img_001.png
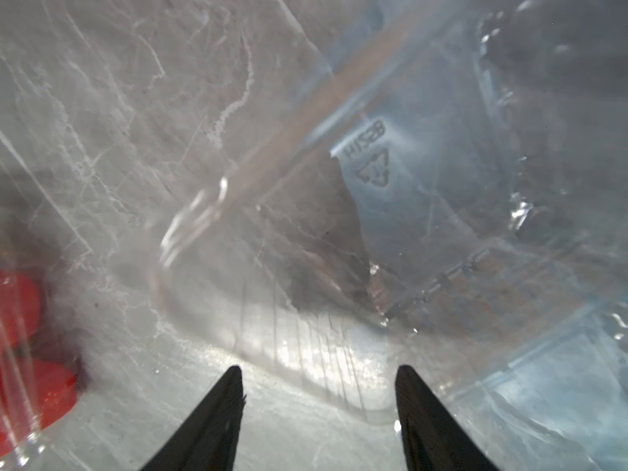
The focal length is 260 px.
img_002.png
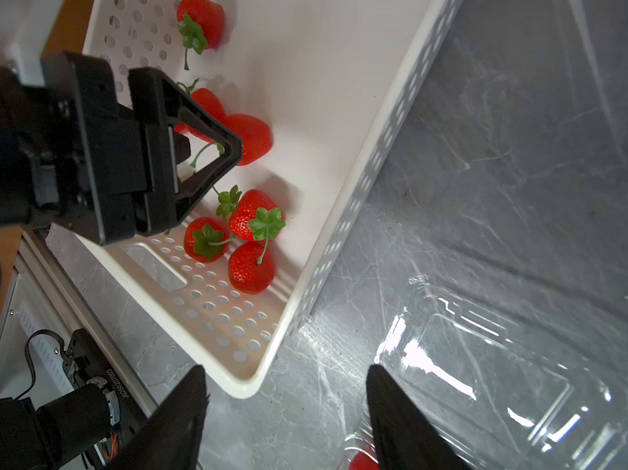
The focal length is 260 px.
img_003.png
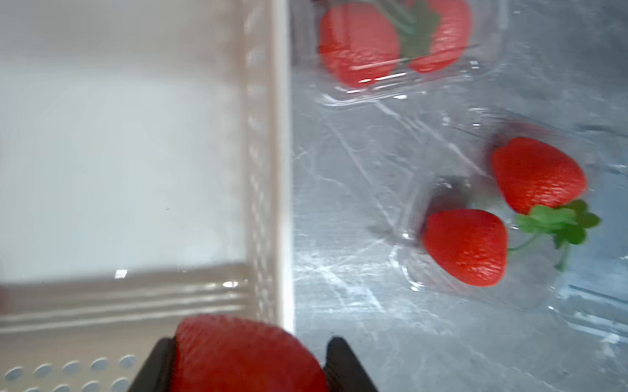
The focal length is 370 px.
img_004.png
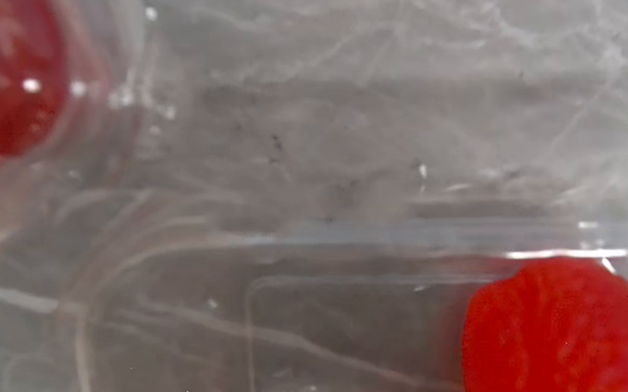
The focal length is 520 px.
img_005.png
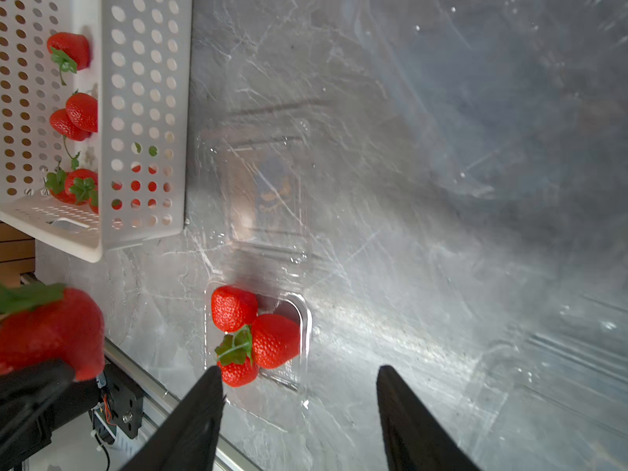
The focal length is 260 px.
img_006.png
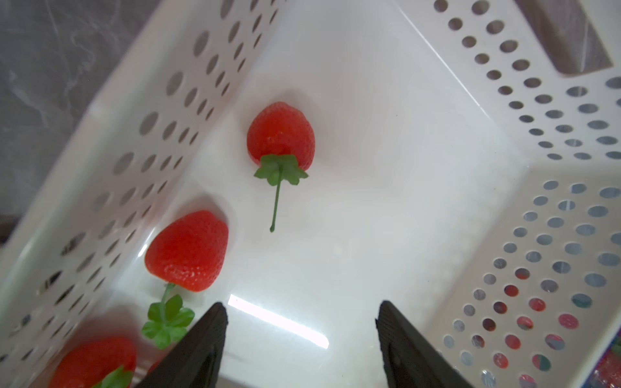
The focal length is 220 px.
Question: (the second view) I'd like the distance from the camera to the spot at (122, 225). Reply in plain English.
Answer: The z-distance from the camera to the spot at (122, 225) is 10.6 cm.

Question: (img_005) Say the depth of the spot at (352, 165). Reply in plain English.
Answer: The spot at (352, 165) has a depth from the camera of 18.9 cm.

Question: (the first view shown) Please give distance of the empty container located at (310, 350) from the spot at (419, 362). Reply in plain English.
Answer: Measured in 3D, the distance from the empty container located at (310, 350) to the spot at (419, 362) is 4.9 cm.

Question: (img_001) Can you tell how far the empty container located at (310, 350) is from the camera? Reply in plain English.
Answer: The empty container located at (310, 350) sits 12.3 cm from the camera.

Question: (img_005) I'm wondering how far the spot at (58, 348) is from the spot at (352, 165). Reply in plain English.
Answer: Going straight from the spot at (352, 165) to the spot at (58, 348) covers 18.4 cm.

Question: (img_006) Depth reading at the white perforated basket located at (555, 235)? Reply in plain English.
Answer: The white perforated basket located at (555, 235) lies at roughly 15.8 cm from the camera.

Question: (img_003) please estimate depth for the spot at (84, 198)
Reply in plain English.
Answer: The distance from the camera to the spot at (84, 198) comes out to 19.1 cm.

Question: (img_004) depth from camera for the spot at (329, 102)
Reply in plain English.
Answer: The depth of the spot at (329, 102) is 9.5 cm.

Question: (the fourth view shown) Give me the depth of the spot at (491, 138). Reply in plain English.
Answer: From the lens, the spot at (491, 138) is about 9.2 cm away.

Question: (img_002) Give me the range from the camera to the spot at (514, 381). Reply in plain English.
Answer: The distance between the lens and the spot at (514, 381) is 17.5 cm.

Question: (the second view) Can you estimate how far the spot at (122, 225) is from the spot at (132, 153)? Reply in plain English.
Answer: Straight-line distance, the spot at (132, 153) to the spot at (122, 225): 2.9 cm.

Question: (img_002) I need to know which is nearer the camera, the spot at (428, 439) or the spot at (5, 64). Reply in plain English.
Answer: Looking at the spot at (428, 439) and the spot at (5, 64), what sits nearer the lens is the spot at (428, 439).

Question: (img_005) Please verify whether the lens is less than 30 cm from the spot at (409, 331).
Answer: Yes.

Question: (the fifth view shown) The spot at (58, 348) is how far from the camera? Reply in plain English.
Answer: In camera coordinates, the spot at (58, 348) has a depth of 11.0 cm.

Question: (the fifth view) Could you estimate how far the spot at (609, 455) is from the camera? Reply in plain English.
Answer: The estimated depth of the spot at (609, 455) from the camera is 14.7 cm.

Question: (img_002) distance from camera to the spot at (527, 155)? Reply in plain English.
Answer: Seen from the camera, the spot at (527, 155) lies at a depth of 16.9 cm.

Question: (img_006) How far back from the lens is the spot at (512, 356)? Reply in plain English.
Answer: The camera sees the spot at (512, 356) at a depth of 14.6 cm.

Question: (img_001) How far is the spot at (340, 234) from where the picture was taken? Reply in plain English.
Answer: The spot at (340, 234) has a depth from the camera of 11.2 cm.

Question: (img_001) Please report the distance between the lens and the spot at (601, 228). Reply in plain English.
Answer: Along the camera's viewing axis, the spot at (601, 228) is 9.5 cm out.

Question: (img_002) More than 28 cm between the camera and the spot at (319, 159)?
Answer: No.

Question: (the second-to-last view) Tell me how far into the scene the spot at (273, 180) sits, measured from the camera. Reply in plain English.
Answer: The depth at the spot at (273, 180) is 21.9 cm.

